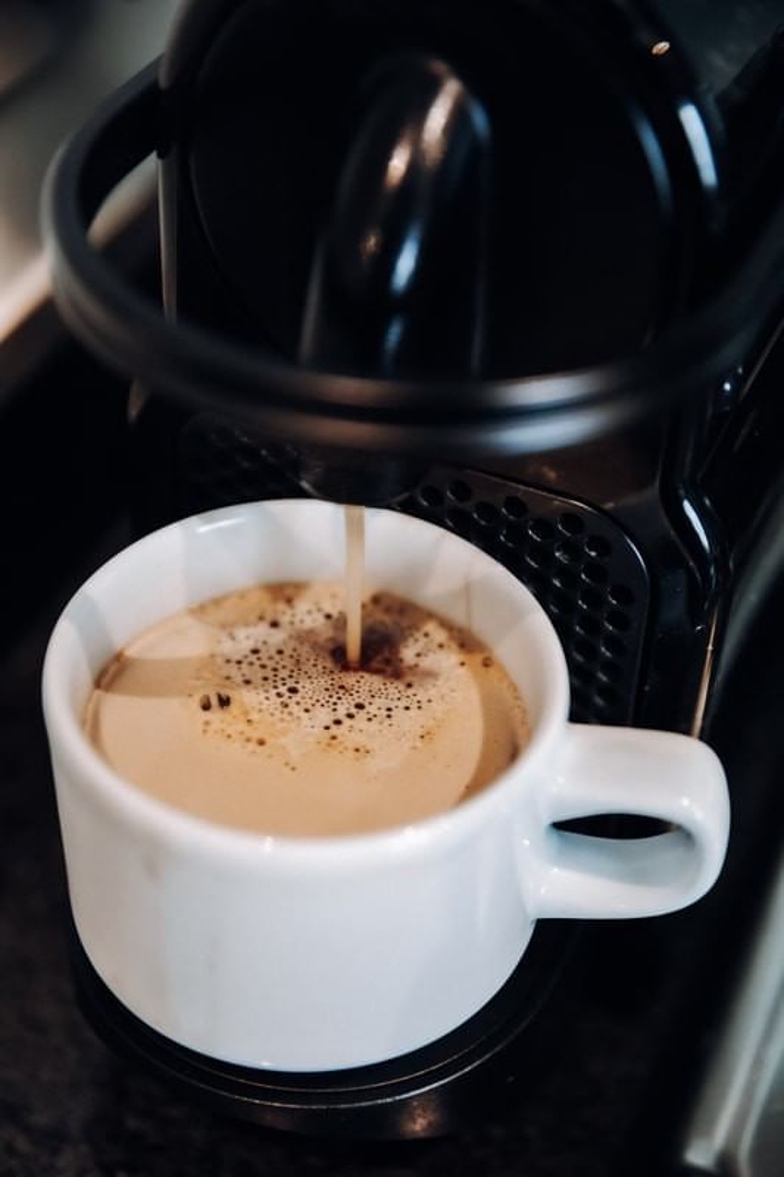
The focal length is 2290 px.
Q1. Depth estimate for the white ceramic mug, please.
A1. 0.357 metres

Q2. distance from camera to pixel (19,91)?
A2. 0.495 metres

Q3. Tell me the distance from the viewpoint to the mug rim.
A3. 0.352 metres

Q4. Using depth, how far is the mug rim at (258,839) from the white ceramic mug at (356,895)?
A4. 0.018 metres

